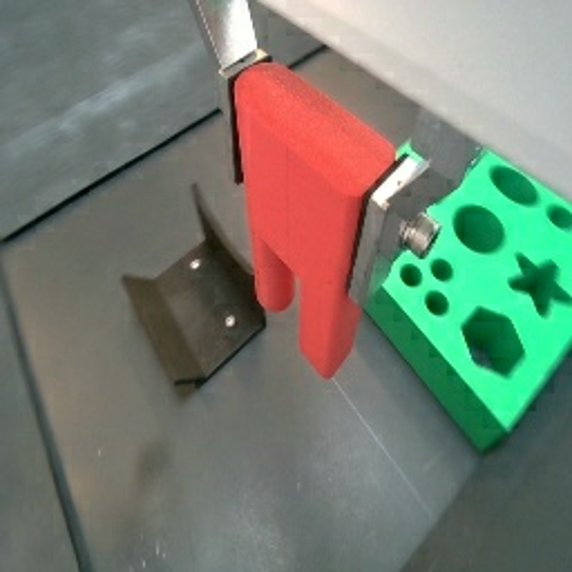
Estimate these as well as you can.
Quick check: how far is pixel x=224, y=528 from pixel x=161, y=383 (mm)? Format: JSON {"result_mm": 125}
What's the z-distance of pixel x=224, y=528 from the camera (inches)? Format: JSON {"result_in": 12}
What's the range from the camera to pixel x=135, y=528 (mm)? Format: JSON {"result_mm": 300}
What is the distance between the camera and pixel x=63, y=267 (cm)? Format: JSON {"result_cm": 43}
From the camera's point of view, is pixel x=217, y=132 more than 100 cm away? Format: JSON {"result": false}
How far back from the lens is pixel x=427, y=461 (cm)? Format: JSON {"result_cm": 31}
